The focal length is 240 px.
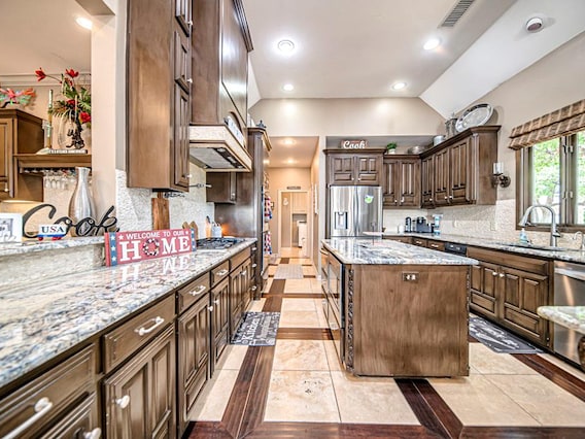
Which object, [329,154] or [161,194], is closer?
[161,194]

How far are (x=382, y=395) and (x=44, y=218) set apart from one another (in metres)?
2.83

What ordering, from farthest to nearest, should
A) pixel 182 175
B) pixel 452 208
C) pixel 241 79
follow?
pixel 452 208, pixel 241 79, pixel 182 175

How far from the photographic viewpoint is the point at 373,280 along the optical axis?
70.8 inches

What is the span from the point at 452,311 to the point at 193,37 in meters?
3.06

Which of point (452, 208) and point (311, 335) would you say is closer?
point (311, 335)

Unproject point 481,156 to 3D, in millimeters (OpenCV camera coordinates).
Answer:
(2711, -910, 3568)

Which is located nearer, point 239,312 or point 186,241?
point 186,241

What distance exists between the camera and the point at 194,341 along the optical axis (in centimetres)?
140

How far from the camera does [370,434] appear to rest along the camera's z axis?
1.38 metres

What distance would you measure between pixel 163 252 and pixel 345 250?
1.51m

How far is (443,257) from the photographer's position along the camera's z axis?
1924 millimetres

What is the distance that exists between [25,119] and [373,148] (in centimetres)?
464

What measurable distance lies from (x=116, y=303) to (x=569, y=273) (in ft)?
10.0

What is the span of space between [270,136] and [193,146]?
2917 millimetres

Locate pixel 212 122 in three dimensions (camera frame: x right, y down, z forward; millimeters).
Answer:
(-675, -821, 2055)

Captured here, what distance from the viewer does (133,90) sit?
5.56 ft

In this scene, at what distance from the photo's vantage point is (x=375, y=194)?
4.66 m

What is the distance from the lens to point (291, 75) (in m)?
4.00

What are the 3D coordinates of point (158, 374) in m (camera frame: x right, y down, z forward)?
(-0.58, 0.66, 1.04)

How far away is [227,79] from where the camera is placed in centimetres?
231

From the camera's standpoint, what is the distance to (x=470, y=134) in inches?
144

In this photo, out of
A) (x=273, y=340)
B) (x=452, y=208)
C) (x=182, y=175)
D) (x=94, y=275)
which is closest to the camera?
(x=94, y=275)
